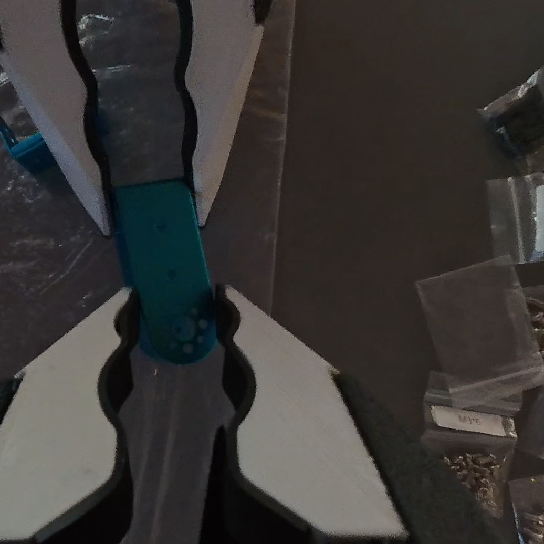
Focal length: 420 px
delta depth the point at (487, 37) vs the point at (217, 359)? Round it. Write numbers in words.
four centimetres
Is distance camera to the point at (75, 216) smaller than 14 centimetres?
no
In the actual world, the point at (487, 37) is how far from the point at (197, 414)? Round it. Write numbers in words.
twenty-two centimetres
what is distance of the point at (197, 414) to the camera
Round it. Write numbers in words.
nineteen centimetres
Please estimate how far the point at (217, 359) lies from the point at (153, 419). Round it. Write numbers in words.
four centimetres
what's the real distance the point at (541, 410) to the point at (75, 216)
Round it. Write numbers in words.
twenty-three centimetres
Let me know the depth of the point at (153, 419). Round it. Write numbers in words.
eighteen centimetres
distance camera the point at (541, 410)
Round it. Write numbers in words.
twenty-one centimetres
